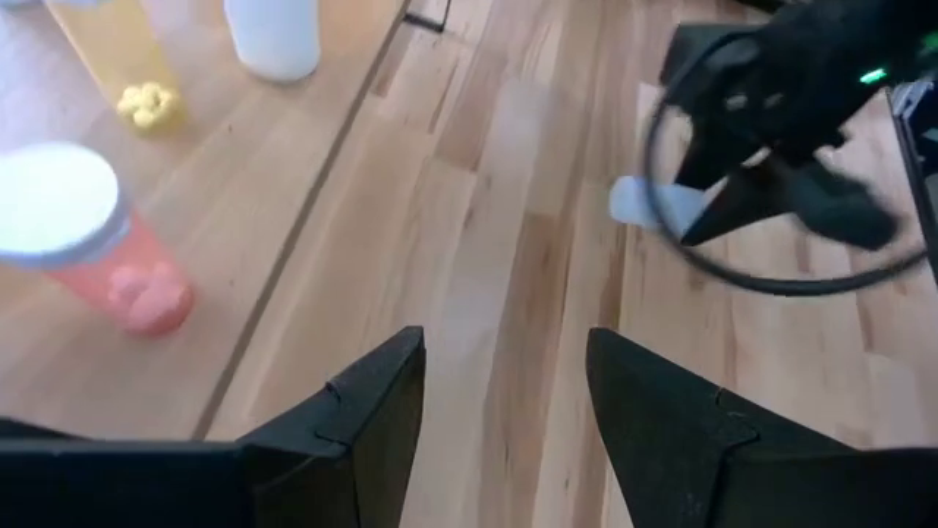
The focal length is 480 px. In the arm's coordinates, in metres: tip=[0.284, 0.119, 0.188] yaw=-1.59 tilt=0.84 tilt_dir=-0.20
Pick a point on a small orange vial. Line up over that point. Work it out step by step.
Small orange vial: at (76, 235)
Where the gripper would land: (421, 451)
Gap right in the picture ≈ -0.094 m
Gap up in the picture ≈ 0.016 m
Picture right, in the arm's axes = (cos(yaw), sin(yaw)) = (cos(-1.59), sin(-1.59)) = (-0.019, -1.000)
Picture up, in the arm's axes = (-sin(yaw), cos(yaw)) = (1.000, -0.019)
Move = gap right × picture right + gap up × picture up = -0.094 × (-0.019, -1.000) + 0.016 × (1.000, -0.019) = (0.018, 0.094) m
Goal = tip + move = (0.284, 0.119) + (0.018, 0.094) = (0.302, 0.213) m
Length of the move = √(0.018² + 0.094²) = 0.096 m
Lined up before moving (within 0.02 m)? 0.096 ≥ 0.02, so no
